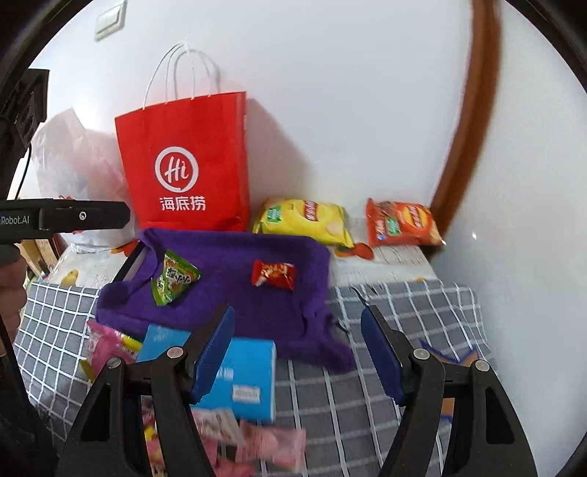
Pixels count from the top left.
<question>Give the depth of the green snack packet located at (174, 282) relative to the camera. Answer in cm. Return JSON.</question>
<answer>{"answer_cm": 29.7}</answer>
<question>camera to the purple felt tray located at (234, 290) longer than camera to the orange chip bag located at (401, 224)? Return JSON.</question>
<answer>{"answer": false}</answer>
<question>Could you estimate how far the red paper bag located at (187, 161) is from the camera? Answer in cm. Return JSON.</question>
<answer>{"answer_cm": 31.6}</answer>
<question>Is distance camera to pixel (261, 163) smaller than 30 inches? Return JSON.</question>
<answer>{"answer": true}</answer>
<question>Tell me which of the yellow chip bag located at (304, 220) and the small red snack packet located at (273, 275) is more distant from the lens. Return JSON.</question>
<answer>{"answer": "yellow chip bag"}</answer>
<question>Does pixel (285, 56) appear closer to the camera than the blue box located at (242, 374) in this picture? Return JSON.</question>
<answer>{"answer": false}</answer>
